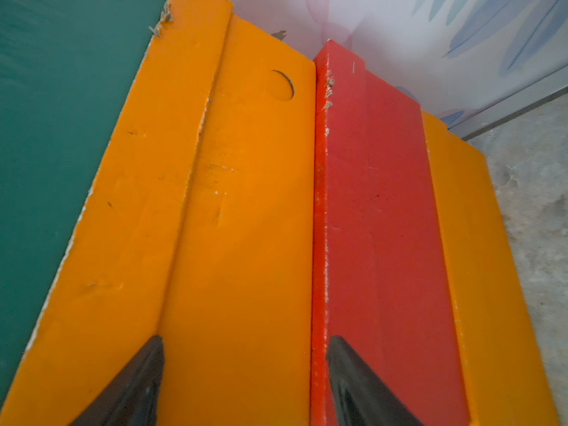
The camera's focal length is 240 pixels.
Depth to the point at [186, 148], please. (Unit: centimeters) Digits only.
11
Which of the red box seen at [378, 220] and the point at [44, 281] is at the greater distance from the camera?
red box seen at [378, 220]
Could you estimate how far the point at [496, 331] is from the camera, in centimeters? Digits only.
21
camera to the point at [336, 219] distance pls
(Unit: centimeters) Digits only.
15
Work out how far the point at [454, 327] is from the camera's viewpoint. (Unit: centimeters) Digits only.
18
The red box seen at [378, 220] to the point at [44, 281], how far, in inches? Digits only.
7
